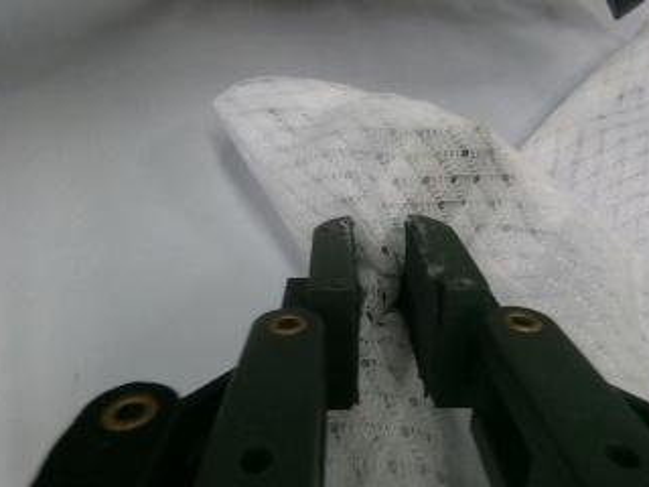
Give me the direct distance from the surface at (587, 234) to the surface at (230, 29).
0.141 m
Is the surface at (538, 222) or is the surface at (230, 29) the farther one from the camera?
the surface at (230, 29)
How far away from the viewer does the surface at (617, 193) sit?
0.119 m
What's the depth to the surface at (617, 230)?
0.113 m
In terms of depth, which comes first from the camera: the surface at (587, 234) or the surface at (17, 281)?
the surface at (587, 234)
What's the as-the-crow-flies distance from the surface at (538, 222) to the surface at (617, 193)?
0.045 m
